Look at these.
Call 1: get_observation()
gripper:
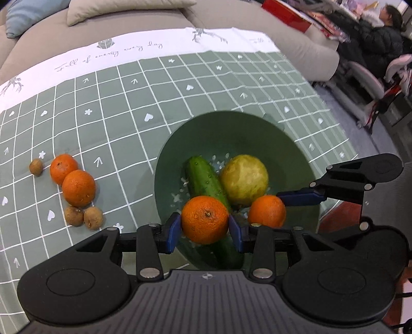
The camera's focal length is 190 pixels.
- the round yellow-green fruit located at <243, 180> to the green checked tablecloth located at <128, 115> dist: 20.7 centimetres
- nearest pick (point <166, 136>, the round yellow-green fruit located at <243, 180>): the round yellow-green fruit located at <243, 180>
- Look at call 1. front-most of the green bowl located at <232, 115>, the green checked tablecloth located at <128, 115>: the green bowl
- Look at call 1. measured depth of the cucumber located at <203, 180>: 22.1 centimetres
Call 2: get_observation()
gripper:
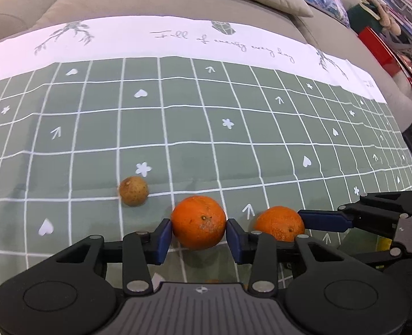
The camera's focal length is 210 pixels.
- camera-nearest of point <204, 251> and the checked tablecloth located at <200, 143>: point <204, 251>
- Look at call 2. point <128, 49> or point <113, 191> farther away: point <128, 49>
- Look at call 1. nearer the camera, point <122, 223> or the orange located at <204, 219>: the orange located at <204, 219>
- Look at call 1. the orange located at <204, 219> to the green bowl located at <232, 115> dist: 14.4 centimetres
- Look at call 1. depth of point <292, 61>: 74.5 centimetres
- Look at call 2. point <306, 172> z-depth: 24.0 centimetres
